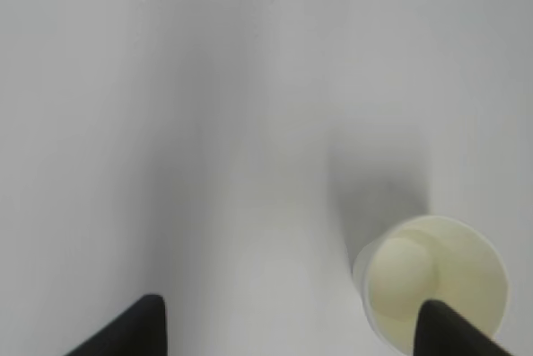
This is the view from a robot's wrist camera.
From the end effector fingertips to the paper cup at pixel (435, 286) it is 8.6 inches.
